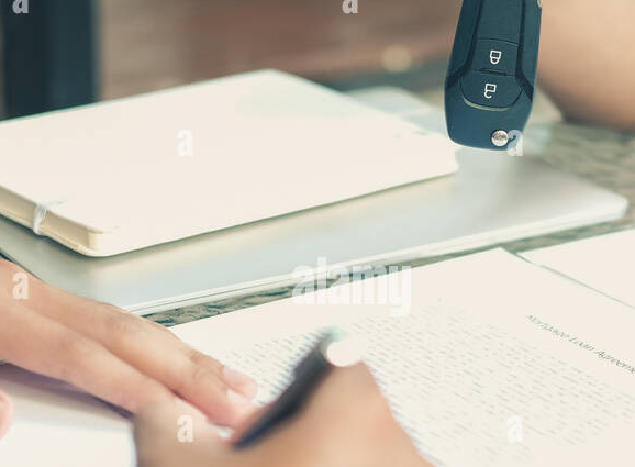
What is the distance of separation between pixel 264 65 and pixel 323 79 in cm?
9

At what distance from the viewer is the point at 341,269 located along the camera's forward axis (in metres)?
0.71

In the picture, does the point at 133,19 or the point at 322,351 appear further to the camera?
the point at 133,19

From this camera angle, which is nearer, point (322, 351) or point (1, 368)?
point (322, 351)

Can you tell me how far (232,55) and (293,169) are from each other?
3.83 ft

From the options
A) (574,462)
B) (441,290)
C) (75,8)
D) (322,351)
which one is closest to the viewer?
(322,351)

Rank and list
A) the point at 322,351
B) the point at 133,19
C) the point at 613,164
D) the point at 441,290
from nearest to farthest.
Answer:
the point at 322,351
the point at 441,290
the point at 613,164
the point at 133,19

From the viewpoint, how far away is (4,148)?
2.70 feet

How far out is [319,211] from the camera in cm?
79

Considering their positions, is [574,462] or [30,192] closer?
[574,462]

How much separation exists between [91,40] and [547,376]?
116 centimetres

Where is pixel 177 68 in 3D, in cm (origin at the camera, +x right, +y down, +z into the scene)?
(-20, -24, 191)

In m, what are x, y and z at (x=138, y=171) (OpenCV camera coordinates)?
(-0.11, -0.04, 0.78)

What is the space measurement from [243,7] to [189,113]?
134 centimetres

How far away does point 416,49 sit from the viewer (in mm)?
2024

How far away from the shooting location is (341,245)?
74 cm

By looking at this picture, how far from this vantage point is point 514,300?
0.67 meters

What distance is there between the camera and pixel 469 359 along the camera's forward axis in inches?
23.5

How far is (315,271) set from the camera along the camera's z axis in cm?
71

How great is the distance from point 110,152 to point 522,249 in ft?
0.87

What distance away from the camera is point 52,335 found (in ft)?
1.86

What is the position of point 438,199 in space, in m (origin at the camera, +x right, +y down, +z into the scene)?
(0.08, -0.02, 0.81)

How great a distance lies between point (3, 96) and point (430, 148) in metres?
1.03
